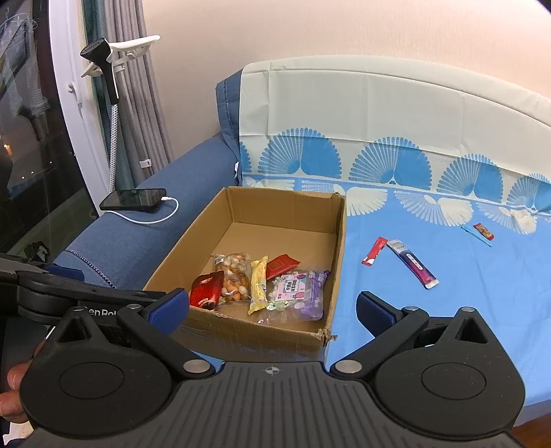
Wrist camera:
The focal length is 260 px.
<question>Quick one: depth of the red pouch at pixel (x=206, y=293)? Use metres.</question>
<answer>approx. 0.434m</answer>
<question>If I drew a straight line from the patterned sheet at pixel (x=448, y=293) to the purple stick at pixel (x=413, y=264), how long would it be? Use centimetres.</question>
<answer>approx. 10.5cm</answer>
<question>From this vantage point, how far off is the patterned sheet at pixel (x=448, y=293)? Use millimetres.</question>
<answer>approx. 428mm</answer>
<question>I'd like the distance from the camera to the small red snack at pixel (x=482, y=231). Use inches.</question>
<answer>approx. 21.5in</answer>
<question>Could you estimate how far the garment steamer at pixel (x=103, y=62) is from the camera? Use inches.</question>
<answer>approx. 22.6in</answer>
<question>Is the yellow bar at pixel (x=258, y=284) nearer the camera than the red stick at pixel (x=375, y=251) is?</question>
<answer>yes</answer>
